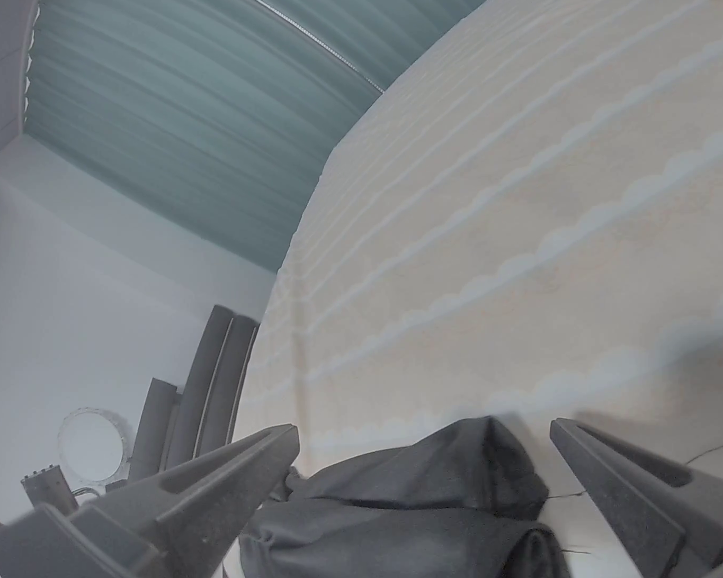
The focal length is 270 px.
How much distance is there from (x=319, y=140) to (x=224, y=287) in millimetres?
1273

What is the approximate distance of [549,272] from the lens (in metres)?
0.123

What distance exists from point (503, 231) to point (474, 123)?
6.92 inches

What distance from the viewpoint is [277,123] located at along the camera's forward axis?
1.412 meters

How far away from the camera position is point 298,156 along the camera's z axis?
1572 mm

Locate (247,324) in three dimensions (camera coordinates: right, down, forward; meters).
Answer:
(-0.861, 0.258, 2.023)

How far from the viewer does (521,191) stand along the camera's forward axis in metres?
0.163

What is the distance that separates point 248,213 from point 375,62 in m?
1.298

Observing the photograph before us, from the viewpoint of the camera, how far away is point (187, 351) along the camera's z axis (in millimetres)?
1798

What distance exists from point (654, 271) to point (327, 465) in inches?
10.46

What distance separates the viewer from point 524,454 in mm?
94

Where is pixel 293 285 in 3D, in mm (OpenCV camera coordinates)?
(-133, -7, 540)

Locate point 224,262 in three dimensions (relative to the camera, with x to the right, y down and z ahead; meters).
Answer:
(-1.094, -0.208, 2.119)

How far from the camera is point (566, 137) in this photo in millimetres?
144

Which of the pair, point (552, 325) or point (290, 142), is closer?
point (552, 325)

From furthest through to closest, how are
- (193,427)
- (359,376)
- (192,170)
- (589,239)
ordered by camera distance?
(192,170) → (193,427) → (359,376) → (589,239)

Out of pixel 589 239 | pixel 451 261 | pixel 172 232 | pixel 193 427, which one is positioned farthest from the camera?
pixel 172 232

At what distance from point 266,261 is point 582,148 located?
2.357 meters

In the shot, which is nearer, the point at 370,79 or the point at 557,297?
the point at 557,297

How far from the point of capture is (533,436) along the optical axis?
0.316 ft

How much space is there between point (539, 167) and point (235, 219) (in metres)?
2.128

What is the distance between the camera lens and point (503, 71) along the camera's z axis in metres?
0.260
